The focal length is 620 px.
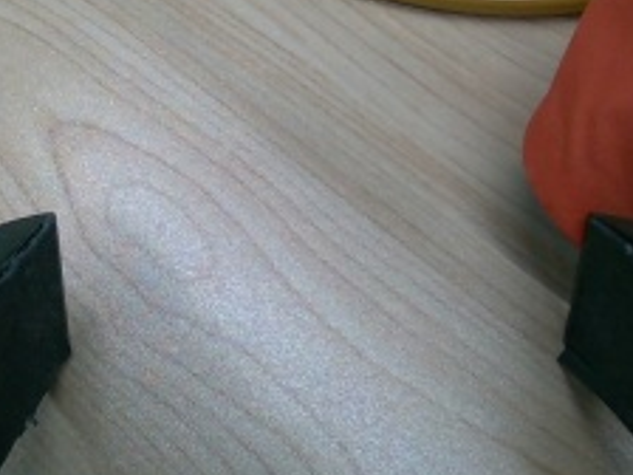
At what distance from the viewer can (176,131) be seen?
118mm

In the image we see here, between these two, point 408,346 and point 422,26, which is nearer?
point 408,346

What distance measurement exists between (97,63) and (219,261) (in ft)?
0.174

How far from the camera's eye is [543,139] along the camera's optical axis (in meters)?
0.099

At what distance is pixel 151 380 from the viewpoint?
0.317 ft

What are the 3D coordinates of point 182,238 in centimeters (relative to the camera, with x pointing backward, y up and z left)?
(-10.8, 0.0, 2.4)

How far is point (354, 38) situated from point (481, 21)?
0.094 feet

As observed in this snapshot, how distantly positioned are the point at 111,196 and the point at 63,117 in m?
0.022

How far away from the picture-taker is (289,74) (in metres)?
0.125

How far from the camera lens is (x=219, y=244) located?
10.8 cm

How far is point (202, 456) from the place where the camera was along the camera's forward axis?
0.303ft

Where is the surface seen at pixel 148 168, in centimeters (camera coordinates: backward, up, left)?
(-11.4, 1.3, 3.2)

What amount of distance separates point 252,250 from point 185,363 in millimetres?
23

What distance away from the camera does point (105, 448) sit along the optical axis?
3.61 inches

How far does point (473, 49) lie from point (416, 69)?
0.014 m

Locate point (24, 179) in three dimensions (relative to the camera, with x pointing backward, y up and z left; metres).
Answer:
(-0.111, 0.011, 0.055)

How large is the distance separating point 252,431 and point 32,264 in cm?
4.1

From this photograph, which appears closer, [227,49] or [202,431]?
[202,431]

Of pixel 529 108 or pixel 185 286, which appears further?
pixel 529 108

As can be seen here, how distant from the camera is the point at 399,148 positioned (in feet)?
0.391

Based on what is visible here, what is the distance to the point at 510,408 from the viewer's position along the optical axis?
3.90 inches
